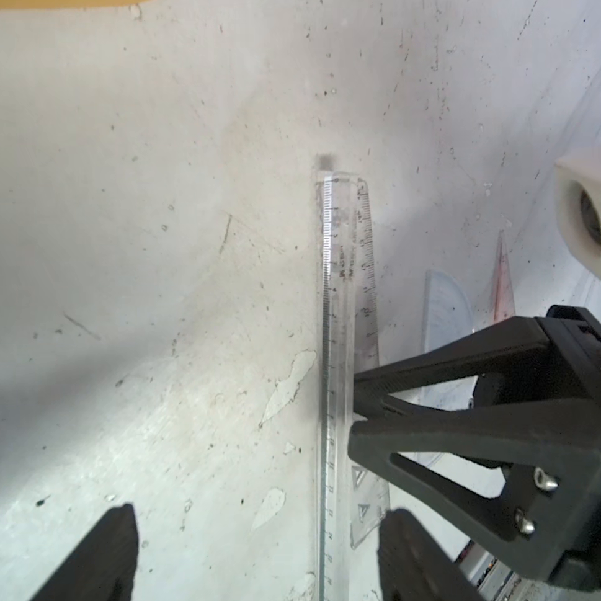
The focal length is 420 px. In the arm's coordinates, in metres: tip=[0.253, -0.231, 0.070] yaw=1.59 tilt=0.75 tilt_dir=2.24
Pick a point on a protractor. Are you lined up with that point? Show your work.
Protractor: pixel (445, 315)
Going straight down, the gripper lands at: (166, 452)
Offset right in the image ≈ 0.169 m
Offset up in the image ≈ 0.035 m
Image right, in the arm's axes = (cos(yaw), sin(yaw)) = (cos(1.59), sin(1.59)) = (-0.019, 1.000)
Image up, in the arm's axes = (-sin(yaw), cos(yaw)) = (-1.000, -0.019)
Move = offset right × image right + offset up × image up = 0.169 × (-0.019, 1.000) + 0.035 × (-1.000, -0.019) = (-0.038, 0.168) m
Goal = tip + move = (0.253, -0.231) + (-0.038, 0.168) = (0.215, -0.063) m
Distance to move = √((-0.038)² + 0.168²) = 0.172 m
Lined up (within 0.02 m)? 0.172 ≥ 0.02, so no
